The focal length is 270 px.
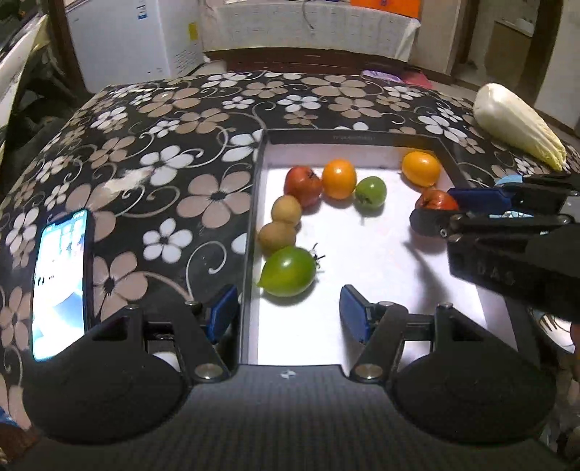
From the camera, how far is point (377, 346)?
71 mm

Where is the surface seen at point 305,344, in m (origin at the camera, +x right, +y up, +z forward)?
(0.010, -0.072, 0.157)

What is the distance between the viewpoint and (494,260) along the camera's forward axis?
0.274 ft

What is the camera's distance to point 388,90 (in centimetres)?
39.9

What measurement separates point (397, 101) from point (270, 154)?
262 millimetres

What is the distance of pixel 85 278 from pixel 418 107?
478 mm

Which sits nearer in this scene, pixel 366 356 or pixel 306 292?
pixel 366 356

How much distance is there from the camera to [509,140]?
0.308 meters

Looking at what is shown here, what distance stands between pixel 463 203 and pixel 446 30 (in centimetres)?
215.2

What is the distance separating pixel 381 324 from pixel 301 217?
0.127m

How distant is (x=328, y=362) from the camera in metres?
0.149

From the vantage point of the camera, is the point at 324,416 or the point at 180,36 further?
the point at 180,36

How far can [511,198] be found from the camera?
0.132m

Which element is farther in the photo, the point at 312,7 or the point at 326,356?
the point at 312,7

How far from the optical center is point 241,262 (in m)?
0.197

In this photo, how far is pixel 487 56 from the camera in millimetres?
2158

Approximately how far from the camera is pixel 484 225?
0.100m

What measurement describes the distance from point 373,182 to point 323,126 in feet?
0.451

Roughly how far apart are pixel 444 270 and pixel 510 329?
2.91 inches

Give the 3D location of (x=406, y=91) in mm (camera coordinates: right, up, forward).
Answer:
(208, 242, 405)

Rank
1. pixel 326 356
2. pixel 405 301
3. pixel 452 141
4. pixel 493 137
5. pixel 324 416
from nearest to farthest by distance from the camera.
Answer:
pixel 324 416 < pixel 326 356 < pixel 405 301 < pixel 452 141 < pixel 493 137

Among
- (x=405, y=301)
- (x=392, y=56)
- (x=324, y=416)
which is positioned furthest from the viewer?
(x=392, y=56)

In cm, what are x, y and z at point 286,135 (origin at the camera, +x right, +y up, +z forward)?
(-0.3, 8.3, 23.5)
